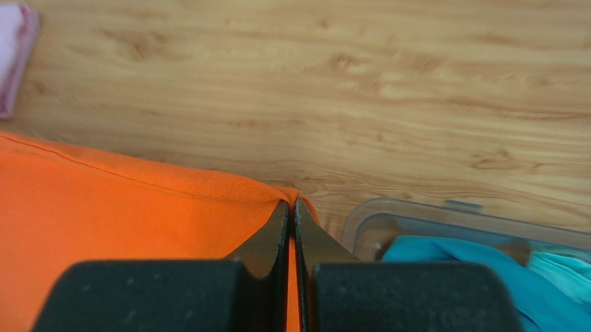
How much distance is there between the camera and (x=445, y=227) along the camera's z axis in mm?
371

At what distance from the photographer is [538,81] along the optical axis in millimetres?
411

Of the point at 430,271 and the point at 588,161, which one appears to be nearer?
the point at 430,271

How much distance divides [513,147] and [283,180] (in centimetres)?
29.6

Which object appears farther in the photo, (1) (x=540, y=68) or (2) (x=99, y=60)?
(2) (x=99, y=60)

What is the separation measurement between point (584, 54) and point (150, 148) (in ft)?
1.978

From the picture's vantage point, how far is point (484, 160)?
1.278 feet

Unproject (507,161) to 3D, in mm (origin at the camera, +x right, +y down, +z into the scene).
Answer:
(268, -5, 387)

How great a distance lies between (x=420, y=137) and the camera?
402mm

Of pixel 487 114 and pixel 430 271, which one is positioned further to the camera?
pixel 487 114

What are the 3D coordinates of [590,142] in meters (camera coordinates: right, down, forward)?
(0.373, -0.030, 0.387)

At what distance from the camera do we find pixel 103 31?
473 millimetres

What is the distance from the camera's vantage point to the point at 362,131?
0.408 meters

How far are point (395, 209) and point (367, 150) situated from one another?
8.2 centimetres

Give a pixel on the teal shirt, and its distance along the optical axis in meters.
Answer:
(473, 252), 0.320 meters

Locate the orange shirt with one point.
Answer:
[115, 219]

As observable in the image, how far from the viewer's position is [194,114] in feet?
1.406

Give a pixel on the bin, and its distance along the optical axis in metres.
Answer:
(396, 214), 0.379 metres

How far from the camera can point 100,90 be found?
0.446 metres

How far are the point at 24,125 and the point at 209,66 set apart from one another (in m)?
0.279
